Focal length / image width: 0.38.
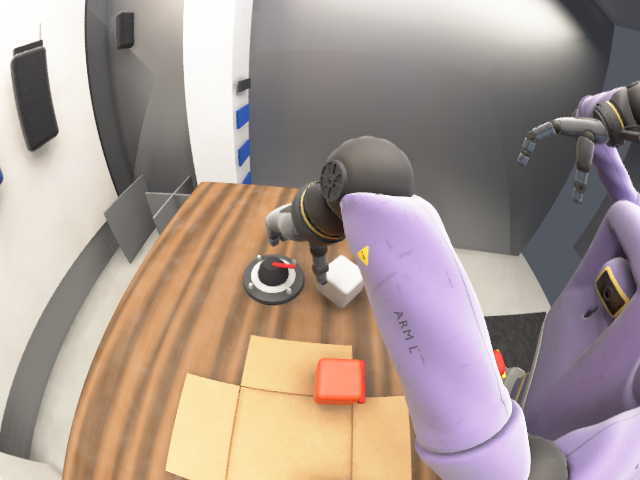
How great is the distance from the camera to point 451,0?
2.176 ft

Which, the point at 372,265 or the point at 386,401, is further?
the point at 386,401

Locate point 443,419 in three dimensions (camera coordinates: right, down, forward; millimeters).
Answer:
(69, 100, 96)

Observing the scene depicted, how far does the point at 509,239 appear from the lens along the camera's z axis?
1715mm

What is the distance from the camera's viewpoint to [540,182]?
1.30m

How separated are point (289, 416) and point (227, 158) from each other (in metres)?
1.10

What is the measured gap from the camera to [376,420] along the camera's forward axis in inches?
9.89

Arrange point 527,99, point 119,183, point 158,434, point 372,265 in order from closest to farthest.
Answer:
point 372,265 → point 158,434 → point 527,99 → point 119,183

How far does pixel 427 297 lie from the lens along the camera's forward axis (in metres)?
0.12

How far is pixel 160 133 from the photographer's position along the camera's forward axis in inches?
49.36

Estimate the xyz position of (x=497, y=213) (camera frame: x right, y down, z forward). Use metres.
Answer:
(1.399, -0.209, 1.547)

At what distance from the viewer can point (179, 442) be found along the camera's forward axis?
0.631ft

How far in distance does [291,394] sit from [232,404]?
8.0cm

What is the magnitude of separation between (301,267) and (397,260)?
32.8cm

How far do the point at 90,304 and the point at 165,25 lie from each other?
176.4 centimetres

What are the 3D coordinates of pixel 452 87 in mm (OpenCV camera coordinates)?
(731, -841, 1011)

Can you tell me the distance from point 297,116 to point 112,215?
4.185 ft

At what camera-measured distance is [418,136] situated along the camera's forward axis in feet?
4.07

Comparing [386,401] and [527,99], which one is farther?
[527,99]

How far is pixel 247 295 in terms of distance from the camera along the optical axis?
0.39 metres

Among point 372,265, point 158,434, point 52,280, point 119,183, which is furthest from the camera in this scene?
point 119,183

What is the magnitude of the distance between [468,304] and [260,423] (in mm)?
280

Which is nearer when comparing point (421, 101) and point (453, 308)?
point (453, 308)
